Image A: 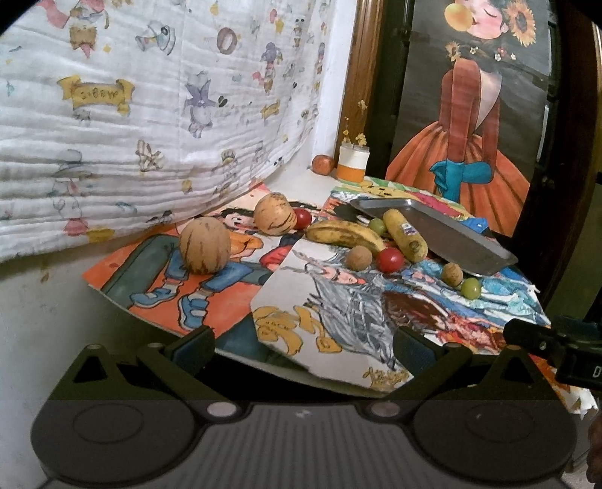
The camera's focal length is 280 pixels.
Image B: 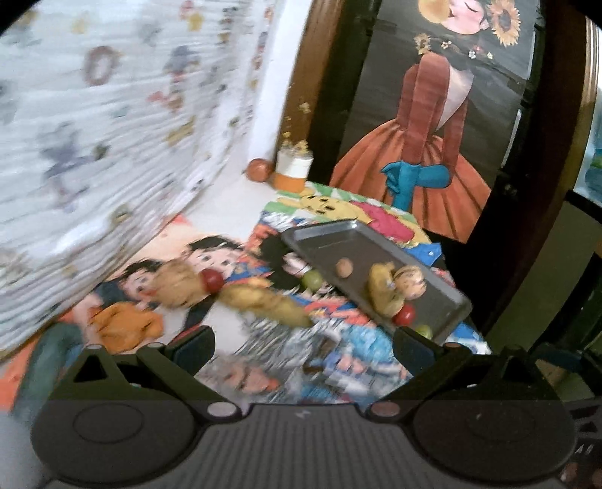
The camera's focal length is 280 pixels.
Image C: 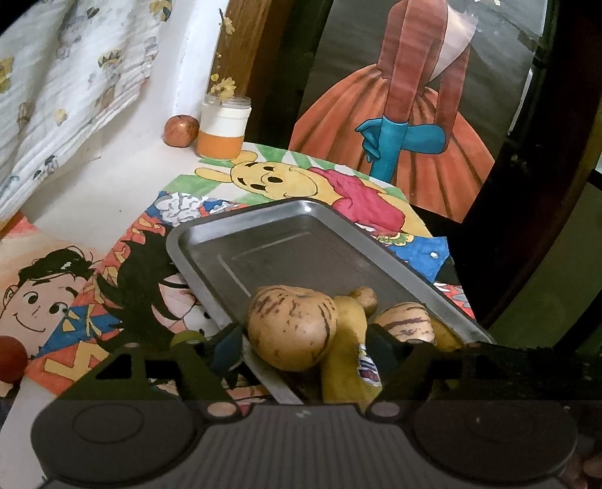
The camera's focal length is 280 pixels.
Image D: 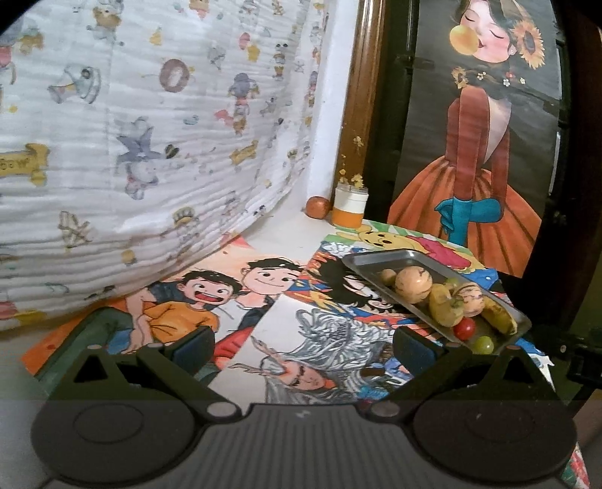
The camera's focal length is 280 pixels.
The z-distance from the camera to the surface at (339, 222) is 69.3 centimeters.
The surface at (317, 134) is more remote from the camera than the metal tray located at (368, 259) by 24.0 centimeters.
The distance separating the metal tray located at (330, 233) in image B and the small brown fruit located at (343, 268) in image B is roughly 13.9 centimeters.
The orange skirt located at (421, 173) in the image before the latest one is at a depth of 72.4 centimeters.
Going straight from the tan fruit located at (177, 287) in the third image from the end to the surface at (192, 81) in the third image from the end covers 25.1 centimeters.
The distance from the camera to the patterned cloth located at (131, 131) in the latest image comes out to 18.6 centimeters.
